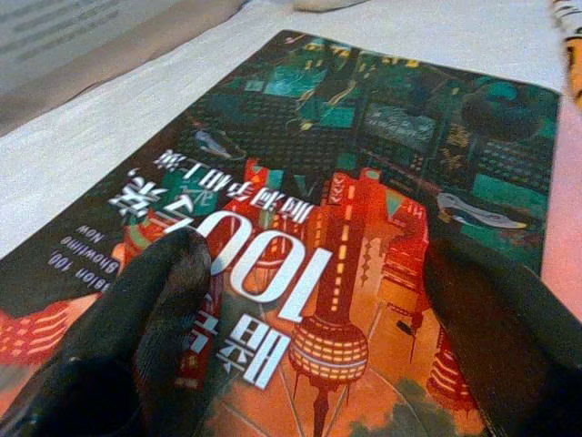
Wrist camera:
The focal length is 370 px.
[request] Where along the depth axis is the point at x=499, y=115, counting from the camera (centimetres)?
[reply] 14.9 cm
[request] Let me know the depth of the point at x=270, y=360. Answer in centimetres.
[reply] 9.3 cm
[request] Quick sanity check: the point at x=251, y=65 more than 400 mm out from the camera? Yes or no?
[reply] no
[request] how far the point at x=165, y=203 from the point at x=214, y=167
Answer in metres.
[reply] 0.021 m
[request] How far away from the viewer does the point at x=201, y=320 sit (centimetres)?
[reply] 10.0 cm
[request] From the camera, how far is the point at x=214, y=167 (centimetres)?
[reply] 13.5 cm
